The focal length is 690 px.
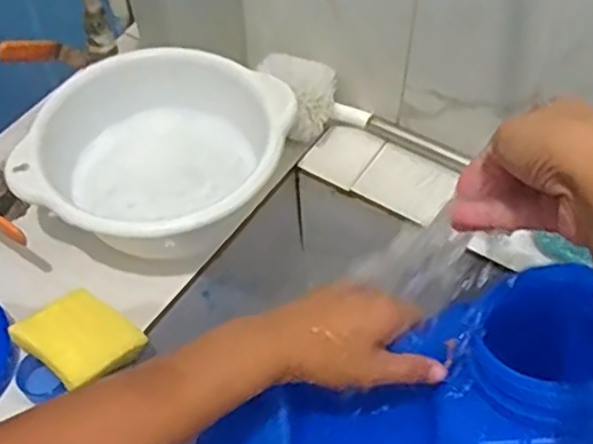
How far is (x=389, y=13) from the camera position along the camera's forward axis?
23.35 inches

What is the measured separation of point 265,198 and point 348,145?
0.333 ft

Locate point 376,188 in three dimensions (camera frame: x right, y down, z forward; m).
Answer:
(0.072, -0.029, 0.643)

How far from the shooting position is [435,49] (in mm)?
583

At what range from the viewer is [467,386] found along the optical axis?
0.452 m

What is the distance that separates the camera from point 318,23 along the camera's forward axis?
654 mm

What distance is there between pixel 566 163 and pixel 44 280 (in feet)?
1.397

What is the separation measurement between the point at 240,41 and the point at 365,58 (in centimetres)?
14.2

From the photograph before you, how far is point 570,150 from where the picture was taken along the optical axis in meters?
0.320

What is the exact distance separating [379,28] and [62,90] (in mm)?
275

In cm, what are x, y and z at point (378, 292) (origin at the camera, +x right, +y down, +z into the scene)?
(5.2, 4.7, 44.1)

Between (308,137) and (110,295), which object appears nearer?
(110,295)

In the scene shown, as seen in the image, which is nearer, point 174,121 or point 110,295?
point 110,295

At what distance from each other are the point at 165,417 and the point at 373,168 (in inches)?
14.27

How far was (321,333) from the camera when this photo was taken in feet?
1.355

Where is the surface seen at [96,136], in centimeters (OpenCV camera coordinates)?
(-18.3, -7.5, 63.1)

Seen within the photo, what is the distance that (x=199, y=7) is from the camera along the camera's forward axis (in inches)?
25.53

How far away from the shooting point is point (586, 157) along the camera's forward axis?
0.312 meters

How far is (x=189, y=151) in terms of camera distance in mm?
630

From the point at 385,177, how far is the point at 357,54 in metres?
0.113
